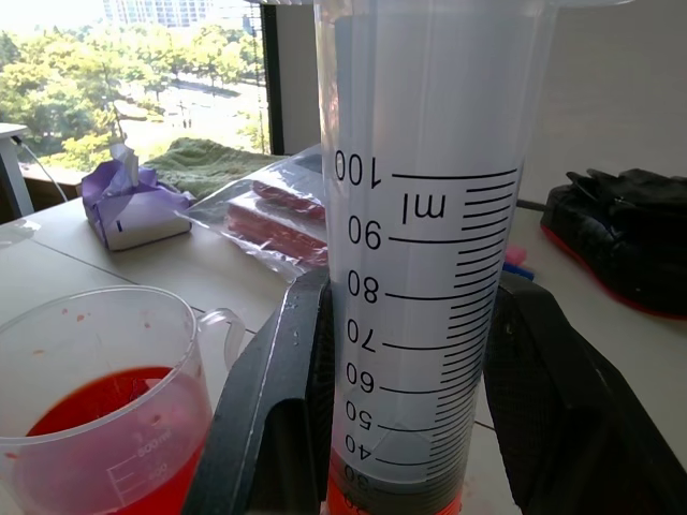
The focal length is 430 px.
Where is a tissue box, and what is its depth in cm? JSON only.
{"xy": [128, 204], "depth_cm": 47.3}
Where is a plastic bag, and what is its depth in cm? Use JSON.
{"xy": [273, 215], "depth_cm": 44.6}
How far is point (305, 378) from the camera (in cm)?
6.2
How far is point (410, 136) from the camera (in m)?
0.060
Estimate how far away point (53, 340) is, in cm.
21.5
